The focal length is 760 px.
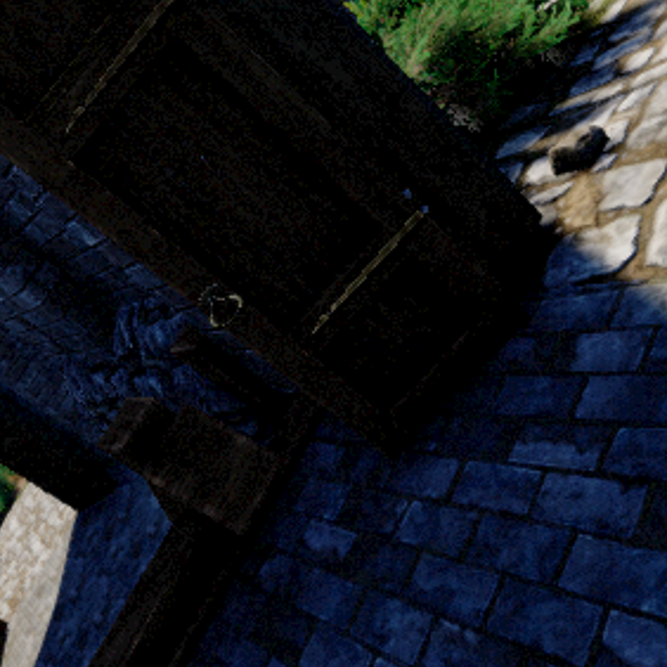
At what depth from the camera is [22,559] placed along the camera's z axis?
15.8 metres

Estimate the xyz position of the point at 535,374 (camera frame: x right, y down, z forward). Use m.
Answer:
(0.72, 0.15, 2.92)

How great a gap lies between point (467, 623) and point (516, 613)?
0.18 meters

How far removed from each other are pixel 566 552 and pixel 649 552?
9.9 inches

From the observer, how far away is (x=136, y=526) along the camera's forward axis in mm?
12425

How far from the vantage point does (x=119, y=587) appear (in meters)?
11.5

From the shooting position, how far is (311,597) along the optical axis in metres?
3.05

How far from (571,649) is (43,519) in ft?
53.5

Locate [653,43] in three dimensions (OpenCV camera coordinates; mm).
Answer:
(1654, -1539, 4175)

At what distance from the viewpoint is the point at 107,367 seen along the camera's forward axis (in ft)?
20.3

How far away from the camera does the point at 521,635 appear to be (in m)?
2.28

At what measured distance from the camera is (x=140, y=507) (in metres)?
12.8

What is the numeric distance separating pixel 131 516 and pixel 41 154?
1135cm

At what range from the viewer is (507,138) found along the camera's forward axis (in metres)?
4.41

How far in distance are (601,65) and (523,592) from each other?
3.23 meters

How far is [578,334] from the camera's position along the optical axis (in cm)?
289

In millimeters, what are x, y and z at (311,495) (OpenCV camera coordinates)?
(-130, 736, 3499)

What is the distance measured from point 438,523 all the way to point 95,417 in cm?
497
